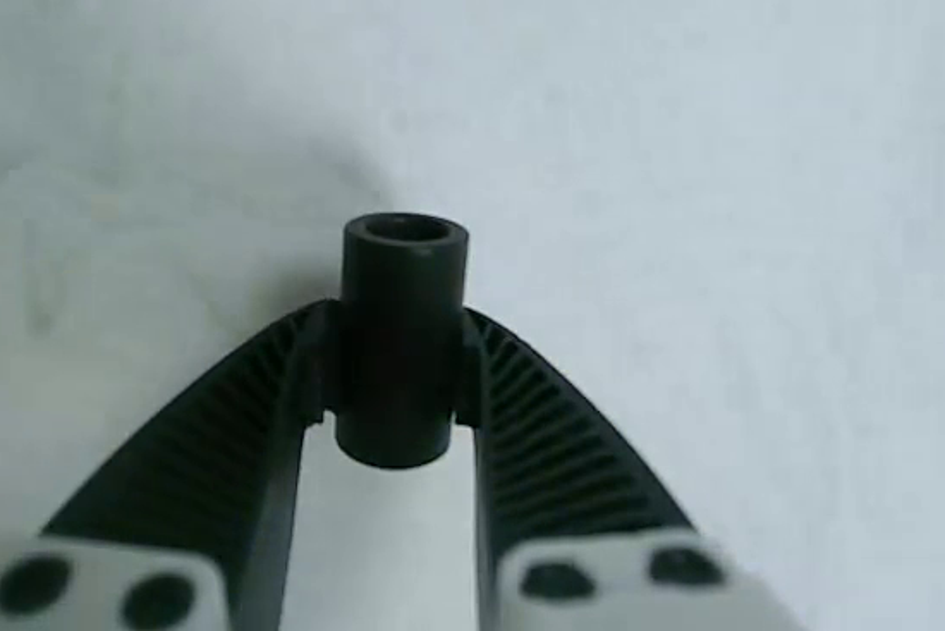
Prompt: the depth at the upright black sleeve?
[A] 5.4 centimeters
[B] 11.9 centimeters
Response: [B] 11.9 centimeters

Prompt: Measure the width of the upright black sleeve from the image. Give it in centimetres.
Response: 2.1 centimeters.

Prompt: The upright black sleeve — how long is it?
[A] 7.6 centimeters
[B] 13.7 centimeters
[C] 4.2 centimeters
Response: [C] 4.2 centimeters

